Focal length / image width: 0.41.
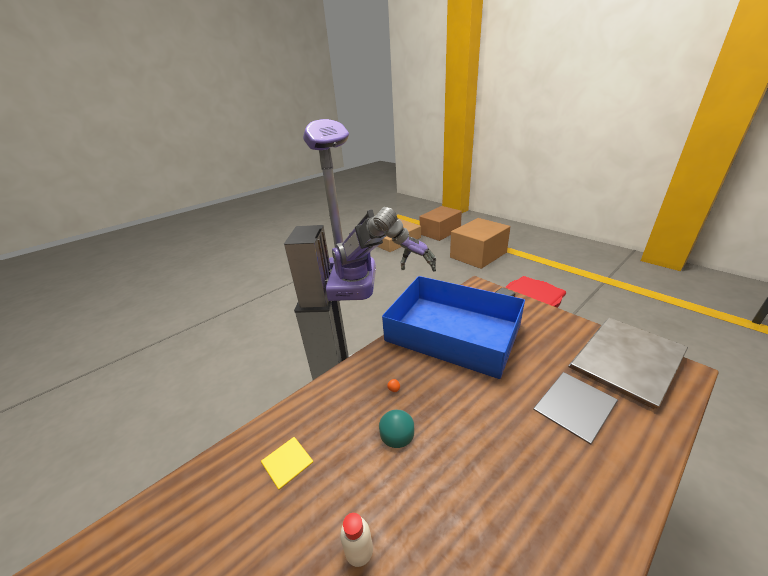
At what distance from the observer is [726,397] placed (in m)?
2.195

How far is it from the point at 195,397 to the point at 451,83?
185.77 inches

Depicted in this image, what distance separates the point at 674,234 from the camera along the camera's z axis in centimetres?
341.1

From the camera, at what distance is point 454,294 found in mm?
1753

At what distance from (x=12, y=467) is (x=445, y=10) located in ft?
20.352

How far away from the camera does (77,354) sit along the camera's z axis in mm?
3015

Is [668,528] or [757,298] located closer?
[668,528]

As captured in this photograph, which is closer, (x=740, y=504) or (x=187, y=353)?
(x=740, y=504)

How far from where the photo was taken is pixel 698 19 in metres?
2.891

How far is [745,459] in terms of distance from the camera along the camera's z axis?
6.089 ft

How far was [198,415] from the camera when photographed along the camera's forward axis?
235.8 centimetres

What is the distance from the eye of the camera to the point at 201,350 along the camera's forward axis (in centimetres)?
294.7

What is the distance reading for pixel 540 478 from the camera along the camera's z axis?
1.029 meters

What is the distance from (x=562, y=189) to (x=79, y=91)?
719.2 centimetres

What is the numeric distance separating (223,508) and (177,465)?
1359 millimetres

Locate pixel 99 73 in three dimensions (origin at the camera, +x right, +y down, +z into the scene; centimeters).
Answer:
(-441.1, -332.5, 520.1)

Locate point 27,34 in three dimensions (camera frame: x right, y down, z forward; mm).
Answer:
(-4897, -3482, 4609)

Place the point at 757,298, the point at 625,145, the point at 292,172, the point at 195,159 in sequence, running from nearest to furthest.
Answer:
the point at 757,298 → the point at 625,145 → the point at 195,159 → the point at 292,172

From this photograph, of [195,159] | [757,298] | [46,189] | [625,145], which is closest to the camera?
[757,298]

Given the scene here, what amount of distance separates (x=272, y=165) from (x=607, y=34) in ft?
20.673

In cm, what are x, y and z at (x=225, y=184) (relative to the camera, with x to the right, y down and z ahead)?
(-330.4, -215.7, 699.3)

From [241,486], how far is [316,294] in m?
0.897

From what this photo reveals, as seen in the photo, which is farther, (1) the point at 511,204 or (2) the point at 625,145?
(1) the point at 511,204
